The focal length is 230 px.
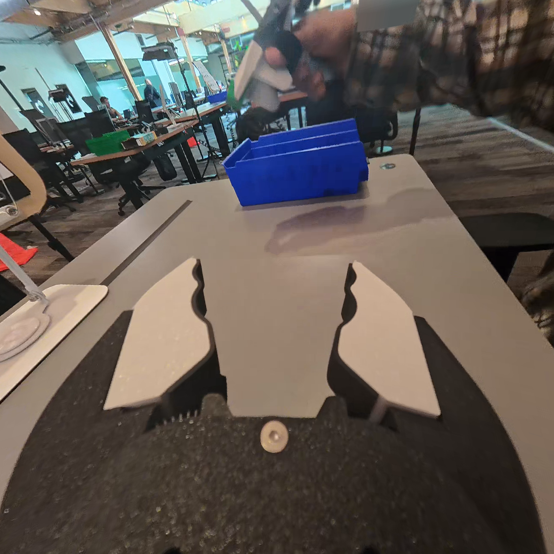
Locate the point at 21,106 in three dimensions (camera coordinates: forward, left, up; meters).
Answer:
(4.788, 5.258, 3.510)

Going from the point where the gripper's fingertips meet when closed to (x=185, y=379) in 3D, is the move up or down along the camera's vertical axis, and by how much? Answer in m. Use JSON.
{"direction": "down", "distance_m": 0.038}

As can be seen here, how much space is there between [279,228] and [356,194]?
0.614 feet

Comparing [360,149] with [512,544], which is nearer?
[512,544]

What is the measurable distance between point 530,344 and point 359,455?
265 mm

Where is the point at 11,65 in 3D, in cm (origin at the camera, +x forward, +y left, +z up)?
(460.7, 525.8, 418.3)

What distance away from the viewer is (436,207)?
1.300 ft

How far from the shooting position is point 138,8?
15.996 feet

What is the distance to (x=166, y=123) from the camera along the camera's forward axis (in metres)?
2.805

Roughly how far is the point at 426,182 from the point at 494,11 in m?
0.240

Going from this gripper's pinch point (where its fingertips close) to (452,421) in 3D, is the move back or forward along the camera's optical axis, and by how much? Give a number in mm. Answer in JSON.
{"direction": "back", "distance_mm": 87}

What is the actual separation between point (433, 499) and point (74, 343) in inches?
16.56

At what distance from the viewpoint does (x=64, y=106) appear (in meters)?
4.556

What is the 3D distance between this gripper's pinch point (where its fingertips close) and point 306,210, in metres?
0.364

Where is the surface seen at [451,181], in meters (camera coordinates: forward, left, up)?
(1.940, -1.456, 0.794)

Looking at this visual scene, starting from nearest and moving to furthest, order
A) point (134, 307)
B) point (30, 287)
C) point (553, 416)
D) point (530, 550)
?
point (530, 550), point (134, 307), point (553, 416), point (30, 287)

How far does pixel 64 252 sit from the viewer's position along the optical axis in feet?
3.642

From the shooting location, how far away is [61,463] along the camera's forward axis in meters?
0.048

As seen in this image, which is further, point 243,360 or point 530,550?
point 243,360

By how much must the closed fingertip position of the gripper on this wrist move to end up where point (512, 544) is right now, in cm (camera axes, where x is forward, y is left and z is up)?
(-10.3, -4.2, -5.6)

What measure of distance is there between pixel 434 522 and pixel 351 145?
48.1 cm

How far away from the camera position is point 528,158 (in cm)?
199.0

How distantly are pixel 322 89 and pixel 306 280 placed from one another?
25.7cm

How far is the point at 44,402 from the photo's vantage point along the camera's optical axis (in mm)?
261

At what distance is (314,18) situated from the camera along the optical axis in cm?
26.8

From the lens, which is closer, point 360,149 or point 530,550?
point 530,550

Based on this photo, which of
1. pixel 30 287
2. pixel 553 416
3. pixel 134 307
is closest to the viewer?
pixel 134 307
